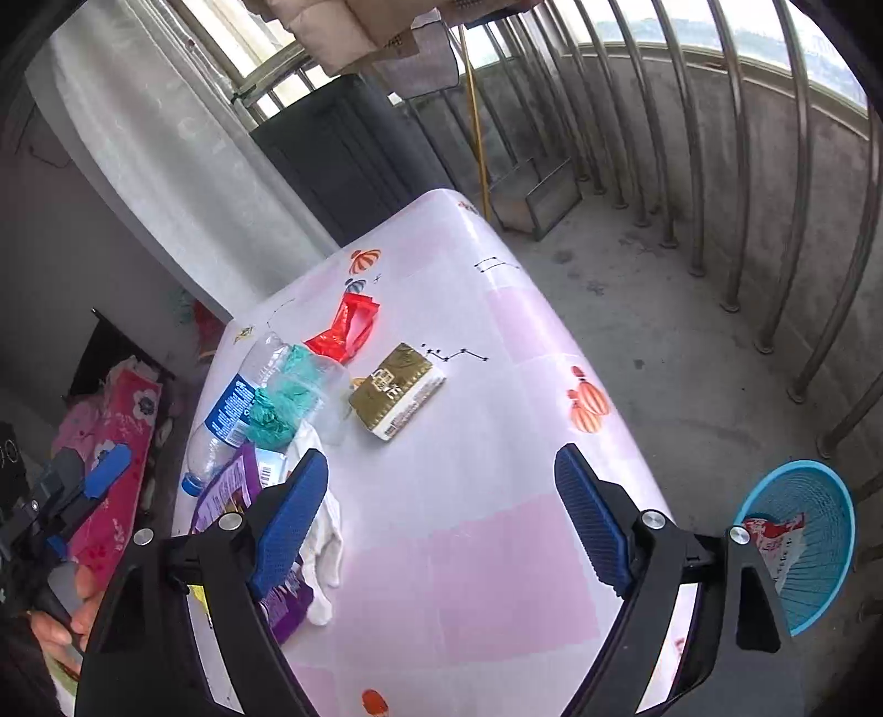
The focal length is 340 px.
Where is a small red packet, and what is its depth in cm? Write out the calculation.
Location: (341, 342)
Endpoints: (324, 355), (371, 298)
Size in the image = √((371 - 324)² + (355 - 298)²) = 74 px
True size ≈ 8.4 cm
Depth = focal length · true size / size in the image = 340 · 8.4 / 74 = 38.6 cm
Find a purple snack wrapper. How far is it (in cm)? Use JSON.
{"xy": [234, 486], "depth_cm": 22.9}
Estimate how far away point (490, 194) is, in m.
1.136
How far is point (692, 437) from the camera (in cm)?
53.4
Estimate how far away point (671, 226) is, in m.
0.769
